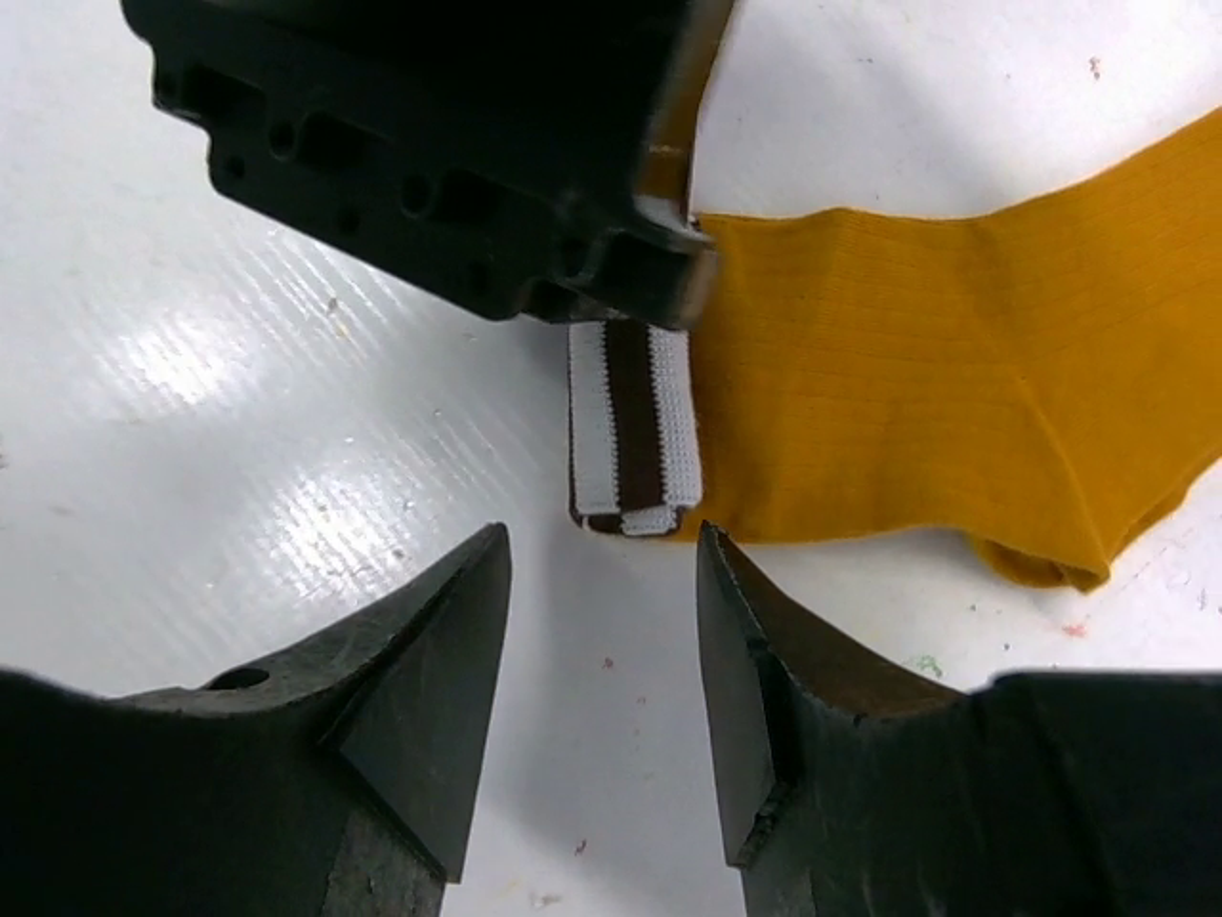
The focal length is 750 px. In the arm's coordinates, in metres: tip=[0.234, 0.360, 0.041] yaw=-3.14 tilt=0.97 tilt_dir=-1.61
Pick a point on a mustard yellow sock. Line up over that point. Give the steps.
Mustard yellow sock: at (1003, 377)
Going straight down, the gripper lands at: (597, 543)
Offset right in the picture: about 0.100 m
Offset up in the picture: about 0.041 m
Picture right, in the arm's axes = (cos(yaw), sin(yaw)) = (cos(-3.14), sin(-3.14)) = (-1.000, -0.002)
Picture up, in the arm's axes = (-sin(yaw), cos(yaw)) = (0.002, -1.000)
Move = offset right * picture right + offset up * picture up = 0.100 * (-1.000, -0.002) + 0.041 * (0.002, -1.000) = (-0.100, -0.041) m
New position = tip + move = (0.234, 0.360) + (-0.100, -0.041) = (0.134, 0.319) m
Distance to move = sqrt((-0.100)^2 + (-0.041)^2) = 0.108 m
Lined up before moving (within 0.02 m)? 0.108 >= 0.02, so no
